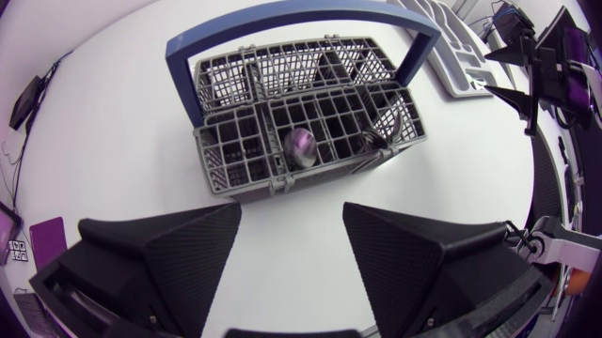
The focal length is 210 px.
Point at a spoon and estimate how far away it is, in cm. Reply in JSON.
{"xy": [300, 145], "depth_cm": 15.2}
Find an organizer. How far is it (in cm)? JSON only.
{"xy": [462, 56], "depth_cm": 38.9}
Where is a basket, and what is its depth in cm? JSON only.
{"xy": [235, 149], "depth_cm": 18.2}
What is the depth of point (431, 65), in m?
0.39
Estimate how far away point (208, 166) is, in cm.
16.5
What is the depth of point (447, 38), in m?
0.44
